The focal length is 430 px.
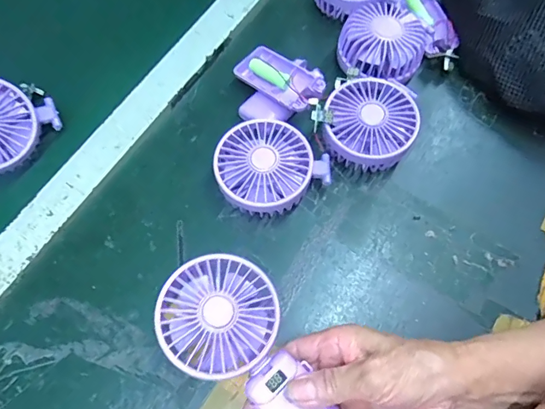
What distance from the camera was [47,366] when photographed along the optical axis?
35.6 centimetres

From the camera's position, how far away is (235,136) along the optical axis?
15.43 inches

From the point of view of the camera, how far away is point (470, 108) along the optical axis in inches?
18.07

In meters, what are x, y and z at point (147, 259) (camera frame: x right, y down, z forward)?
(-0.113, 0.050, 0.392)

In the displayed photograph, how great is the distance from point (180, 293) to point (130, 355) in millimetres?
95

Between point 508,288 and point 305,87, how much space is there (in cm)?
26.1

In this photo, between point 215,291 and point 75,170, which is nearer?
point 215,291

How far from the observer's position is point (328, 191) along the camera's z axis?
1.366 ft

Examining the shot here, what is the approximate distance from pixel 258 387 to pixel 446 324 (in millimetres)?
174

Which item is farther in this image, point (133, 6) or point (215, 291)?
point (133, 6)

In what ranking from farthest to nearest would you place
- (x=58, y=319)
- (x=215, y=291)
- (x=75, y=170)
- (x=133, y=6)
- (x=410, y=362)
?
1. (x=133, y=6)
2. (x=75, y=170)
3. (x=58, y=319)
4. (x=215, y=291)
5. (x=410, y=362)

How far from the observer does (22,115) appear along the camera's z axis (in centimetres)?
40.5

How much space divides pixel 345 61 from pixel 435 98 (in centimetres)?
10.7

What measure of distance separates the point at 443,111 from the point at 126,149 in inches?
12.92

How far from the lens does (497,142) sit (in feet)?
1.44

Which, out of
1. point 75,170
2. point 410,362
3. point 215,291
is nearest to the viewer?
point 410,362

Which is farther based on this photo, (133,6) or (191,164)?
(133,6)

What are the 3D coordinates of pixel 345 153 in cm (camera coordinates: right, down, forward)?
(6.6, -4.6, 39.4)

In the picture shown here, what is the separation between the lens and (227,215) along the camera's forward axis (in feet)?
1.34

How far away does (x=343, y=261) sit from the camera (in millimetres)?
389

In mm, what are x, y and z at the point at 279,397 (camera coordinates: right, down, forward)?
(4, 130, 291)

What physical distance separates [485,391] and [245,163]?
0.808ft

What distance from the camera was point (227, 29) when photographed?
1.597ft
